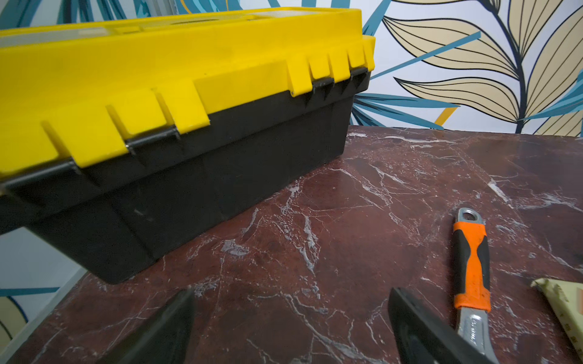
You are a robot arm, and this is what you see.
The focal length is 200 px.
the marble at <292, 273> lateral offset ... right 0.2 centimetres
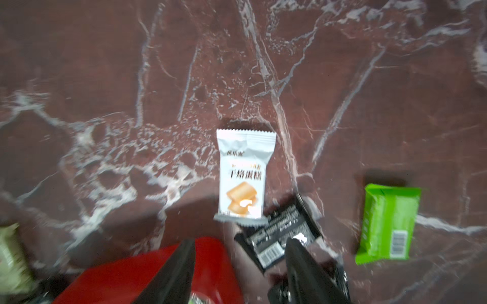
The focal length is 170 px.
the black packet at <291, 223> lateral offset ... right 5.2 centimetres
